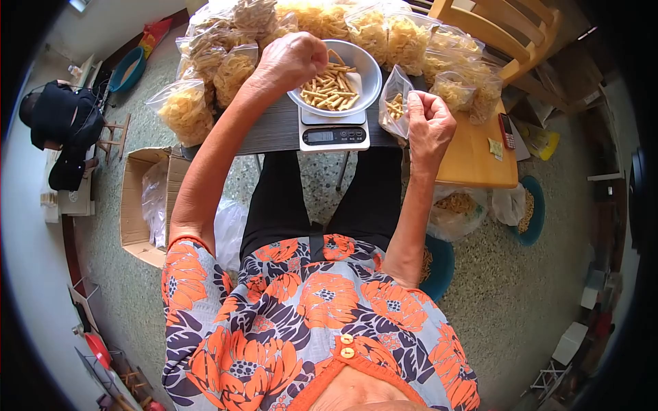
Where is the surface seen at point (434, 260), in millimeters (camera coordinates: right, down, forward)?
(525, 288, 893)

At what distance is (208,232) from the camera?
28.0 centimetres

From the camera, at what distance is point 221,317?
0.161 metres

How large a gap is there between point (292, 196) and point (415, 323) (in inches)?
18.43

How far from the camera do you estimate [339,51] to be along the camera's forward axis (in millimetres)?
373

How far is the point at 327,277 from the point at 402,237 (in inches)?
5.44

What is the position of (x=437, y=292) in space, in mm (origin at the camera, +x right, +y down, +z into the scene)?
(555, 458, 875)

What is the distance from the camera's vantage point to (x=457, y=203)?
0.780 metres

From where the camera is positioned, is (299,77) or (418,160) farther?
(418,160)

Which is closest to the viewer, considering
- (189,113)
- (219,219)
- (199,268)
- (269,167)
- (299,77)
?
(199,268)

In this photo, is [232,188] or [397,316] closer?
[397,316]

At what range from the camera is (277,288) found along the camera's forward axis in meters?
0.284

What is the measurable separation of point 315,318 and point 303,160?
0.801 m

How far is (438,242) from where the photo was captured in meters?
0.877

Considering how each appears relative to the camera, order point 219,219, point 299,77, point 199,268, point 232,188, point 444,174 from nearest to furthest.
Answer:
point 199,268 < point 299,77 < point 444,174 < point 219,219 < point 232,188

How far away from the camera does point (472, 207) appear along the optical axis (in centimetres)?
76.7

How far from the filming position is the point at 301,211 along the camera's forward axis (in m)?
0.608

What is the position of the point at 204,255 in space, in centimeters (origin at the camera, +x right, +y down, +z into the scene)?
(-14.6, 6.5, 21.7)

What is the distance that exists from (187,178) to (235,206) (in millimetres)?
648

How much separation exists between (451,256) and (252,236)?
2.772 ft

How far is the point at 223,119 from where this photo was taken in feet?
0.720

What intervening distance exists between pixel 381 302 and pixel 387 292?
32mm
